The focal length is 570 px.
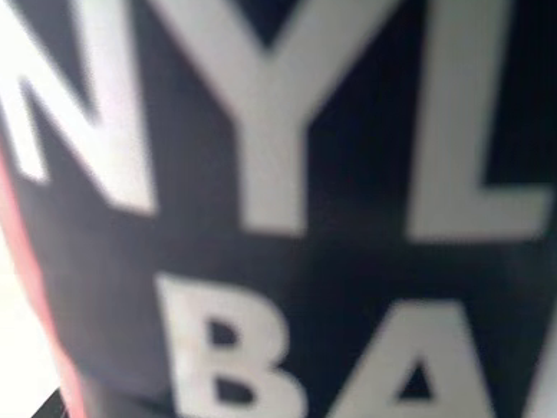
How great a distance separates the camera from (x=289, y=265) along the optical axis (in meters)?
0.043

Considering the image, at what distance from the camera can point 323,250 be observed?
0.042 meters

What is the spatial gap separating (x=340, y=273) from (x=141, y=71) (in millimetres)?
20

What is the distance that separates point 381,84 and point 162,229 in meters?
0.020

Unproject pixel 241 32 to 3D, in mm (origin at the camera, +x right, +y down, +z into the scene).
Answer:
(-2, -11, 37)

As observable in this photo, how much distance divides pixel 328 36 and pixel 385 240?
0.015 metres

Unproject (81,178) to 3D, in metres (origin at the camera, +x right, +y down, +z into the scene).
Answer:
(-0.015, -0.002, 0.045)

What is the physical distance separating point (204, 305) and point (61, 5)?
0.024 m

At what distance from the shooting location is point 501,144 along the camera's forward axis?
0.038 metres

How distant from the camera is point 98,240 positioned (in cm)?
4.6

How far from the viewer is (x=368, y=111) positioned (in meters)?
0.038

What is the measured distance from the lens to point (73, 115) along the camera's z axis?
43 mm

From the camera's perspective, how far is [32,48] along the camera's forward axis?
0.042 meters

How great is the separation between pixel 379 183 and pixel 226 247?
0.041 feet

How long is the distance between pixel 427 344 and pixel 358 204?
0.013 metres

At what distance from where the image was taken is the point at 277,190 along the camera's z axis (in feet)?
0.134

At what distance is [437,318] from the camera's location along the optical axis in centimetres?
4.3

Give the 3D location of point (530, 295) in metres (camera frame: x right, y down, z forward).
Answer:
(0.019, 0.007, 0.042)
